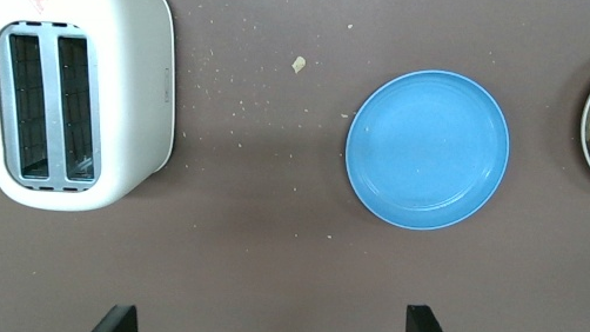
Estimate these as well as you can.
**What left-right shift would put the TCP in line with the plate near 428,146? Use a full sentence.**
The left/right gap between the gripper fingers and the plate near 428,146 measures 167 millimetres right.

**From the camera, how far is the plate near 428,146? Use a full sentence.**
Looking through the camera, the plate near 428,146 is about 569 millimetres away.

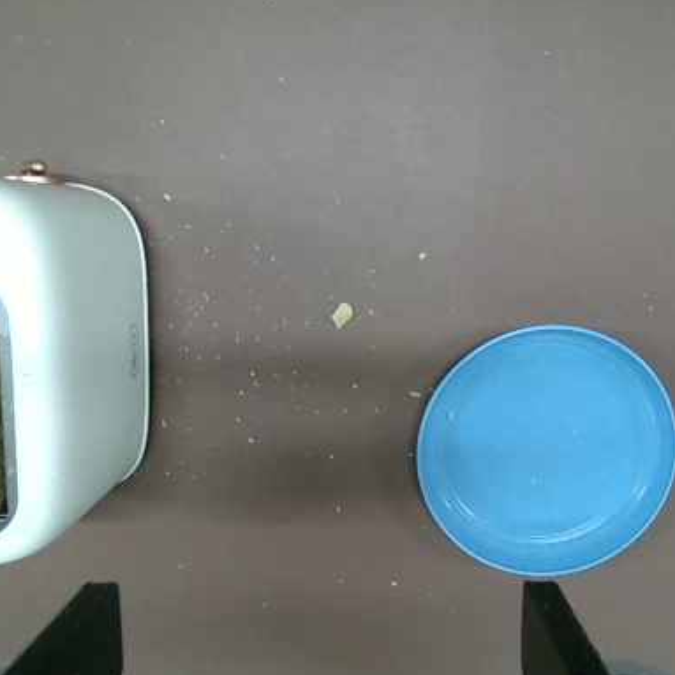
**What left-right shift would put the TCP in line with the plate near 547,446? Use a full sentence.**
The left/right gap between the gripper fingers and the plate near 547,446 measures 151 millimetres right.

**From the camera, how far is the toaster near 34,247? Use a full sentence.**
Looking through the camera, the toaster near 34,247 is about 365 millimetres away.

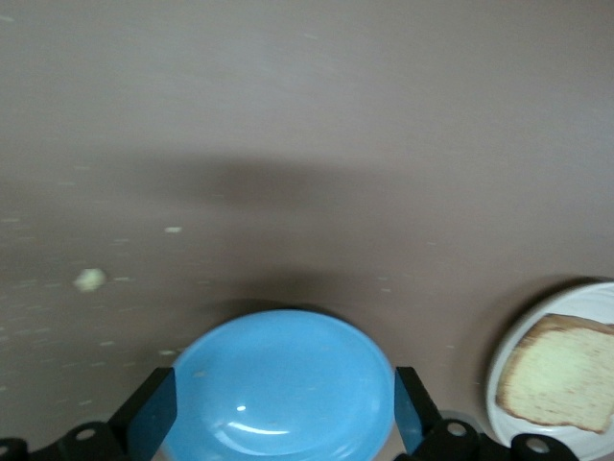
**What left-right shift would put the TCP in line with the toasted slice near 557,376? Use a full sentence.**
The left/right gap between the gripper fingers and the toasted slice near 557,376 measures 256 millimetres right.

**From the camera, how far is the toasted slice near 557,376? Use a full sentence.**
Looking through the camera, the toasted slice near 557,376 is about 366 millimetres away.

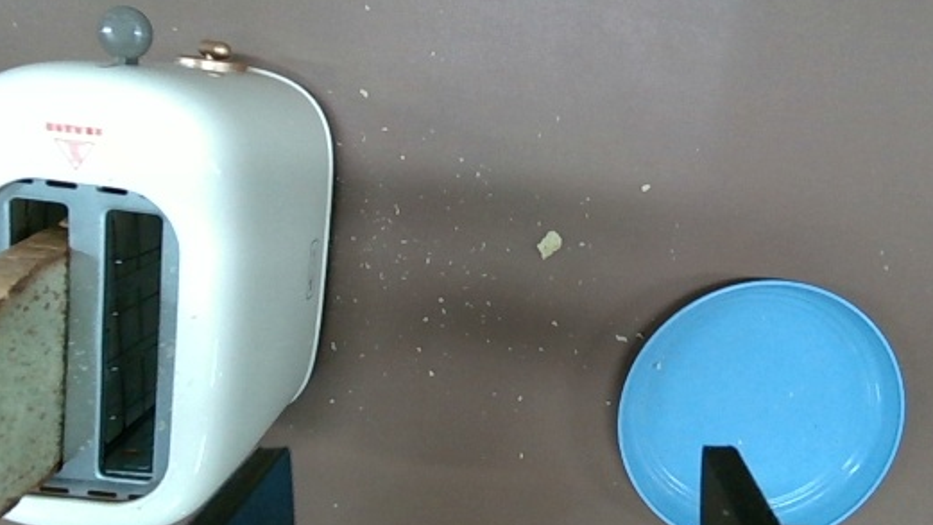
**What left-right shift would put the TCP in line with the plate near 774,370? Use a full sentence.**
The left/right gap between the gripper fingers and the plate near 774,370 measures 173 millimetres right.

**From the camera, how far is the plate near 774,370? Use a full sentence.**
Looking through the camera, the plate near 774,370 is about 489 millimetres away.

